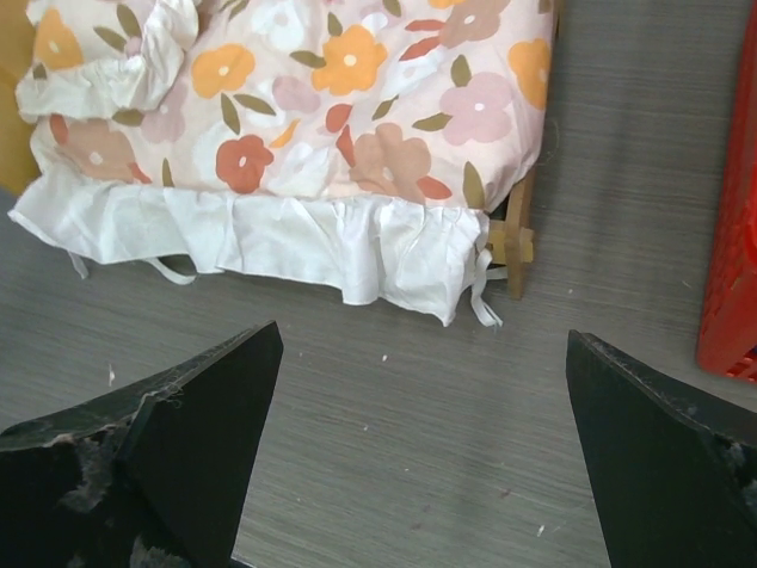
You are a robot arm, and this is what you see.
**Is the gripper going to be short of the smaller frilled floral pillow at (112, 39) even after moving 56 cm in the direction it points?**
No.

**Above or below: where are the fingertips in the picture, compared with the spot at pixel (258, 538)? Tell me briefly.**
The fingertips appear above the spot at pixel (258, 538) in the picture.

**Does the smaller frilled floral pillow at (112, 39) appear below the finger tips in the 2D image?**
No.

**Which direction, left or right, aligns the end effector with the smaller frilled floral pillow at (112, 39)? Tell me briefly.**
In this image, the smaller frilled floral pillow at (112, 39) sits on the gripper's left.

